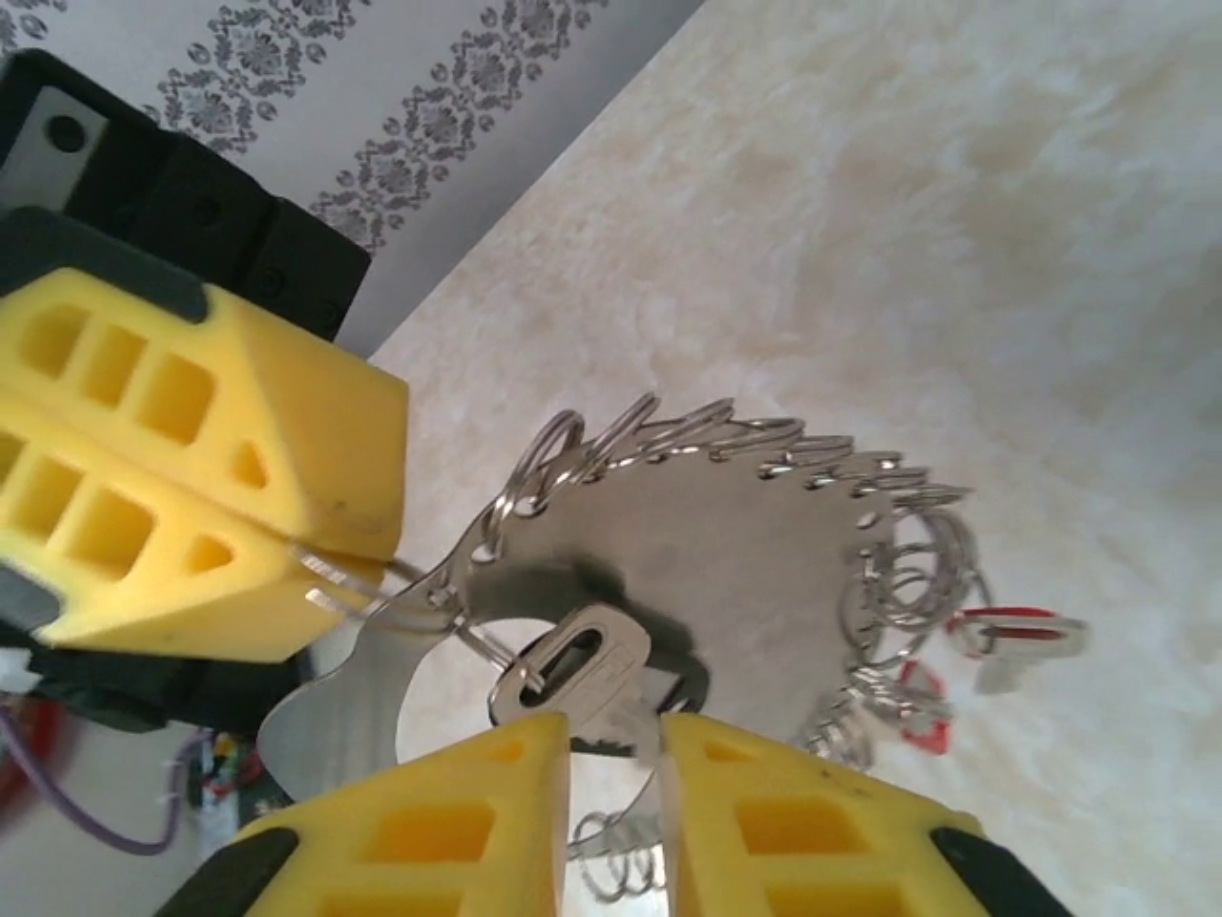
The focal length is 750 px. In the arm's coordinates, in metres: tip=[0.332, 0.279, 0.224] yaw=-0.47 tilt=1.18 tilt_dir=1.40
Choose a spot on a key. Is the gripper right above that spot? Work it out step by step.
Key: at (569, 661)
Going straight down, the gripper lands at: (1006, 901)
Gap right in the picture ≈ -0.019 m
Gap up in the picture ≈ 0.020 m
Picture right, in the arm's axes = (cos(yaw), sin(yaw)) = (cos(-0.47), sin(-0.47)) = (0.892, -0.453)
Picture up, in the arm's axes = (-sin(yaw), cos(yaw)) = (0.453, 0.892)
Move = gap right × picture right + gap up × picture up = -0.019 × (0.892, -0.453) + 0.020 × (0.453, 0.892) = (-0.008, 0.026) m
Target = tip + move = (0.332, 0.279) + (-0.008, 0.026) = (0.324, 0.305) m
Distance to move = √((-0.008)² + 0.026²) = 0.027 m
Lined up (within 0.02 m)? 0.027 ≥ 0.02, so no
